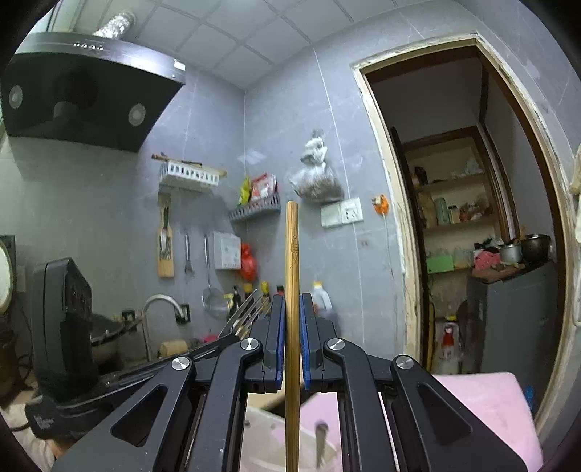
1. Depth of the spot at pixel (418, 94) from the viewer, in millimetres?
about 1268mm
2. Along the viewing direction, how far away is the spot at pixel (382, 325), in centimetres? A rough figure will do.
about 71cm
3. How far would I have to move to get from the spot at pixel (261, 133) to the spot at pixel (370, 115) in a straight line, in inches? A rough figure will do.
about 25in
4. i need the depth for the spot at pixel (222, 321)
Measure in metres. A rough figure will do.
about 0.94m
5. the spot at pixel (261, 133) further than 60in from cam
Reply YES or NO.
NO
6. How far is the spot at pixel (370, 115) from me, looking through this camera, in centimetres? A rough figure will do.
about 77cm
